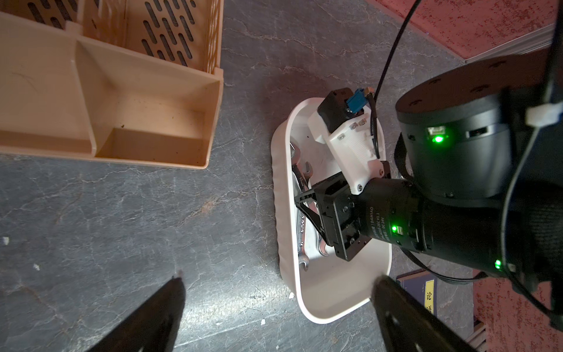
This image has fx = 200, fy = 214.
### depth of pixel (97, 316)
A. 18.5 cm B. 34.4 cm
A

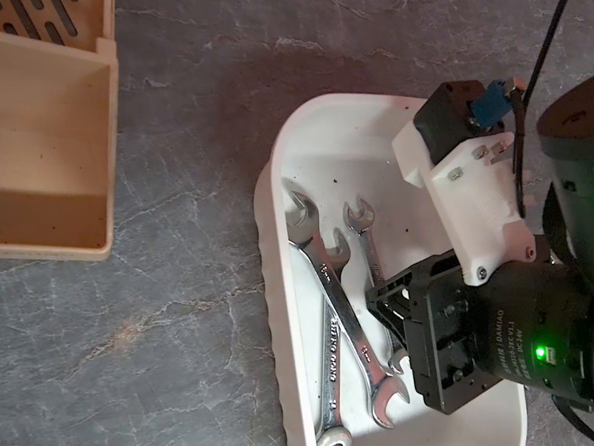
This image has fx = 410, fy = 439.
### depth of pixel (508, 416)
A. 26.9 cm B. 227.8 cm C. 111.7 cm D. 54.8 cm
A

